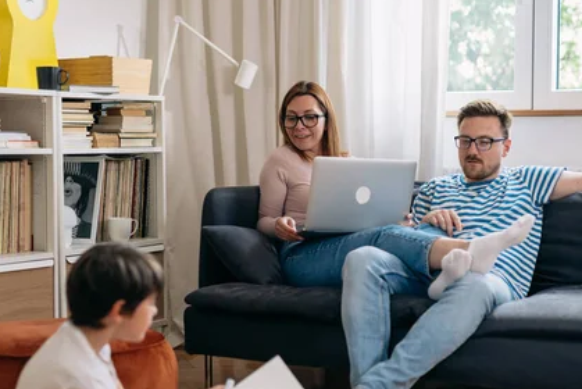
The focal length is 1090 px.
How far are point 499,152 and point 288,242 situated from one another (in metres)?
0.80

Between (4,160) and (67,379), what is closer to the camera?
(67,379)

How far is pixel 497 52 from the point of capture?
4581 mm

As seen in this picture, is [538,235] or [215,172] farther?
[215,172]

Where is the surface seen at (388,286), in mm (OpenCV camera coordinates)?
(302, 287, 3386)

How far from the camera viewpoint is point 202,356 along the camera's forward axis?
4.43 meters

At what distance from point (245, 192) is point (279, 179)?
0.52 ft

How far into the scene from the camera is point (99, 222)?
4.26m

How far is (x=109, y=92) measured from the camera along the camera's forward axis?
13.6ft

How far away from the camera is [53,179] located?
153 inches

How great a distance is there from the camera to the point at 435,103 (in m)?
4.42

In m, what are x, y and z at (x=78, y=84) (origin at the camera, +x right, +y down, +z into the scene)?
(-0.82, -0.43, 4.23)

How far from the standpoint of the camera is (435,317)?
3.22 m

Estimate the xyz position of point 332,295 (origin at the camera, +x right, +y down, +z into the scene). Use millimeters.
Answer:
(133, 322, 3489)

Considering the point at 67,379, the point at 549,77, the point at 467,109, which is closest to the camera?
the point at 67,379

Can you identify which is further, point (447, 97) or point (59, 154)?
point (447, 97)

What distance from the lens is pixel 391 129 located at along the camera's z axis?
459 centimetres

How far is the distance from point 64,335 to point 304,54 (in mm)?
2968

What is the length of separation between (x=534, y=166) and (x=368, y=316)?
45.7 inches

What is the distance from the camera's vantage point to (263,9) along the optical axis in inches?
193

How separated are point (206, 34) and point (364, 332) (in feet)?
6.94

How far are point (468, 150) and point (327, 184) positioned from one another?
0.54 metres

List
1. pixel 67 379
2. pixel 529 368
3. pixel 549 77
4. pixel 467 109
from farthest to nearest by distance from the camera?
1. pixel 549 77
2. pixel 467 109
3. pixel 529 368
4. pixel 67 379
